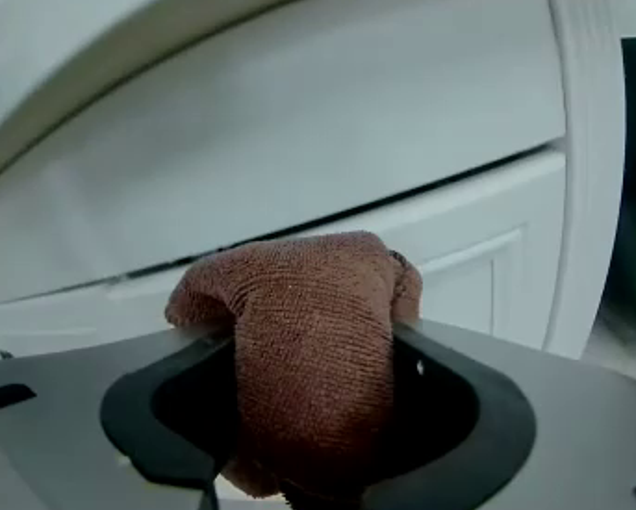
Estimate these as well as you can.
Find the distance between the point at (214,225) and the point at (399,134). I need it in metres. It's about 0.104 metres.
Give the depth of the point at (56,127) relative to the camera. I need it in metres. About 0.112 metres from the camera.
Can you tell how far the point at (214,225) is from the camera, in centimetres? Somewhere near 14.5 centimetres.
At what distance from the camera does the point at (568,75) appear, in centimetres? I'd say 9.3 centimetres.
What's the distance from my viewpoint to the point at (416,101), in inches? 4.2 inches from the camera.
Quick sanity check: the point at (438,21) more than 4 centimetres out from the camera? Yes
